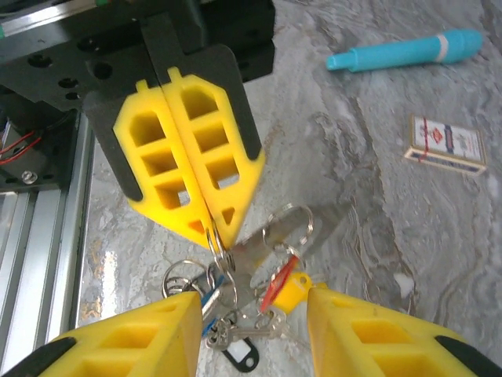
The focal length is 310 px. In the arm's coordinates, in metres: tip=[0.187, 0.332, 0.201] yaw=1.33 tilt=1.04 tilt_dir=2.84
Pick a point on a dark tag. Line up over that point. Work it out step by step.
Dark tag: pixel (245, 359)
Where the gripper would land: (235, 360)
Offset right in the picture ≈ 0.008 m
Offset up in the picture ≈ 0.001 m
Picture right, in the arm's axes = (cos(yaw), sin(yaw)) = (cos(1.33), sin(1.33)) = (0.238, 0.971)
Picture up, in the arm's axes = (-sin(yaw), cos(yaw)) = (-0.971, 0.238)
Move = offset right × picture right + offset up × picture up = 0.008 × (0.238, 0.971) + 0.001 × (-0.971, 0.238) = (0.001, 0.008) m
Target = tip + move = (0.187, 0.332) + (0.001, 0.008) = (0.188, 0.340) m
Distance to move = √(0.001² + 0.008²) = 0.008 m
Lined up already (within 0.02 m)? 0.008 < 0.02, so yes
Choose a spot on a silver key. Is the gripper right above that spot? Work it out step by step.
Silver key: pixel (273, 324)
Where the gripper would land: (235, 360)
Offset right in the picture ≈ 0.032 m
Offset up in the picture ≈ 0.026 m
Picture right, in the arm's axes = (cos(yaw), sin(yaw)) = (cos(1.33), sin(1.33)) = (0.238, 0.971)
Picture up, in the arm's axes = (-sin(yaw), cos(yaw)) = (-0.971, 0.238)
Move = offset right × picture right + offset up × picture up = 0.032 × (0.238, 0.971) + 0.026 × (-0.971, 0.238) = (-0.018, 0.037) m
Target = tip + move = (0.187, 0.332) + (-0.018, 0.037) = (0.169, 0.369) m
Distance to move = √((-0.018)² + 0.037²) = 0.041 m
Lined up (within 0.02 m)? 0.041 ≥ 0.02, so no
